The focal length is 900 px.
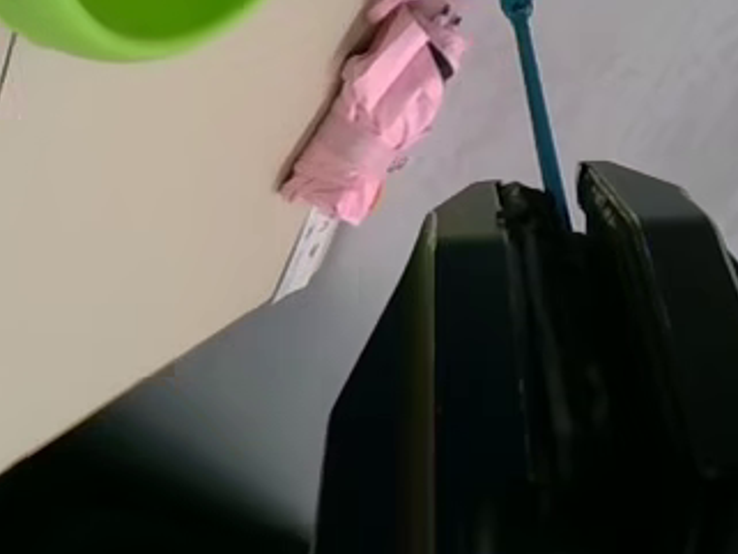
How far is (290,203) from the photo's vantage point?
635 mm

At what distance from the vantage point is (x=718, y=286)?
2.62 inches

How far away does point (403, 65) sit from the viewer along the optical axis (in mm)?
611

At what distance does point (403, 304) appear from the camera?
71 millimetres

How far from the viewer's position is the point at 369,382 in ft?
0.221

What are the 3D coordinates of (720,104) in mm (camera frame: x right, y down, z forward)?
(275, -134, 670)

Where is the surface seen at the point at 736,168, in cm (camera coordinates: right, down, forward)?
(29.0, -8.4, 68.0)

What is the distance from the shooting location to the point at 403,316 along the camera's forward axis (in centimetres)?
7.0

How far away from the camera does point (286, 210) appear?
0.637 m

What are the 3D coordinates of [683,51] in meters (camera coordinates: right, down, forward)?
(0.246, -0.175, 0.669)

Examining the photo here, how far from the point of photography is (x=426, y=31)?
1.990 feet

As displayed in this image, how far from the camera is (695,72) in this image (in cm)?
67.0

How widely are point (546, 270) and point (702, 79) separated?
26.05 inches
